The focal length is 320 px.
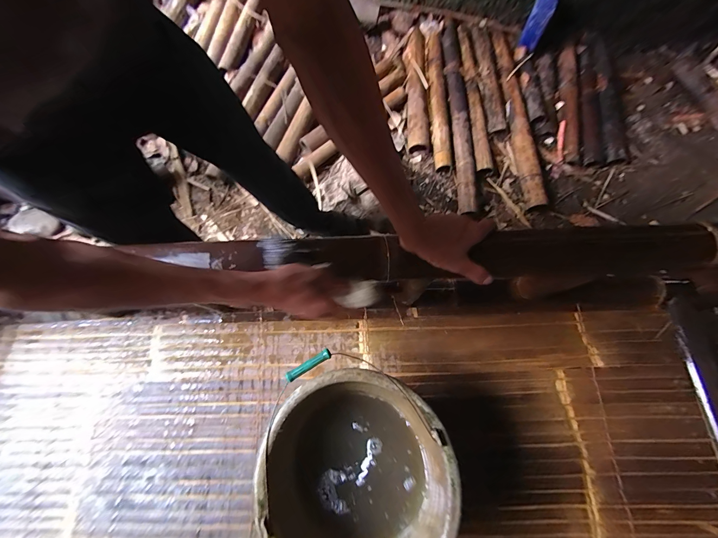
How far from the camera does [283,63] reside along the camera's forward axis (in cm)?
131.9

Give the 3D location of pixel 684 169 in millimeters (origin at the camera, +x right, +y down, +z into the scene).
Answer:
(1231, -376, 1207)

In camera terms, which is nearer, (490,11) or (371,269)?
(371,269)

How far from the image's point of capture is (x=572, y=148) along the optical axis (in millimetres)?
1221

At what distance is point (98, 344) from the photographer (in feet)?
2.357

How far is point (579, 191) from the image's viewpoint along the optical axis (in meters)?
1.203

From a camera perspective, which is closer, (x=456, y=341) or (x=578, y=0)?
(x=456, y=341)

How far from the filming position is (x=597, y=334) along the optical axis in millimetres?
659

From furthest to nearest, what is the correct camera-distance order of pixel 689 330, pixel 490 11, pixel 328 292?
pixel 490 11 > pixel 689 330 > pixel 328 292

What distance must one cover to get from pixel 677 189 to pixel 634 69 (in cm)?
64.4

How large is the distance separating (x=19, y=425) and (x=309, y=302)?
0.760 meters

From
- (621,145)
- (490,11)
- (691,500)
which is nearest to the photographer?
(691,500)

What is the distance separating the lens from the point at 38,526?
608 millimetres

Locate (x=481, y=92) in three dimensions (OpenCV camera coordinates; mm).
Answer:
(503, -723, 1308)

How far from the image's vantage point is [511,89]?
1302mm

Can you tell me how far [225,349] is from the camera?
700 mm

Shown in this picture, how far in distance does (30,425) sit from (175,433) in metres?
0.318

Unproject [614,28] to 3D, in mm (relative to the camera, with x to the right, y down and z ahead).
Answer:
(1086, -1024, 1360)

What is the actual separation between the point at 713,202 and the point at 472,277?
1.357 meters

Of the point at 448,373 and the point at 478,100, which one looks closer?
the point at 448,373

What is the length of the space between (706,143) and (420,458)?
1.576 meters

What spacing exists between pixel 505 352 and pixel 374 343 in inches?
10.72

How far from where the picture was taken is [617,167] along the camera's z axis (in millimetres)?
1205
